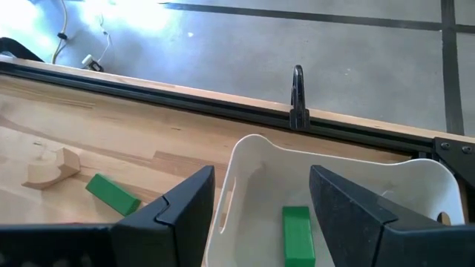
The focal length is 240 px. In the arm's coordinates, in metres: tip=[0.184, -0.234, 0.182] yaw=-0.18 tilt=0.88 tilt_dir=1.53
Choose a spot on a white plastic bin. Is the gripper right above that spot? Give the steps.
White plastic bin: at (245, 160)
Going straight down, the gripper lands at: (279, 231)
Gap right in the picture ≈ -0.031 m
Gap up in the picture ≈ 0.072 m
Picture right, in the arm's axes = (cos(yaw), sin(yaw)) = (cos(-0.18), sin(-0.18)) = (0.984, -0.179)
Picture up, in the arm's axes = (-sin(yaw), cos(yaw)) = (0.179, 0.984)
Move = gap right · picture right + gap up · picture up = -0.031 · (0.984, -0.179) + 0.072 · (0.179, 0.984) = (-0.018, 0.076) m
New position = tip + move = (0.184, -0.234) + (-0.018, 0.076) = (0.166, -0.158) m
Length of the move = √((-0.018)² + 0.076²) = 0.078 m
Lined up (within 0.02 m)? 0.078 ≥ 0.02, so no
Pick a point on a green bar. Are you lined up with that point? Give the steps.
Green bar: at (297, 233)
Going straight down, the gripper lands at: (279, 231)
Gap right in the picture ≈ 0.020 m
Gap up in the picture ≈ -0.004 m
Picture right, in the arm's axes = (cos(yaw), sin(yaw)) = (cos(-0.18), sin(-0.18)) = (0.984, -0.179)
Picture up, in the arm's axes = (-sin(yaw), cos(yaw)) = (0.179, 0.984)
Move = gap right · picture right + gap up · picture up = 0.020 · (0.984, -0.179) + (-0.004) · (0.179, 0.984) = (0.019, -0.008) m
New position = tip + move = (0.184, -0.234) + (0.019, -0.008) = (0.203, -0.242) m
Length of the move = √(0.019² + (-0.008)²) = 0.021 m
Lined up (within 0.02 m)? 0.021 ≥ 0.02, so no
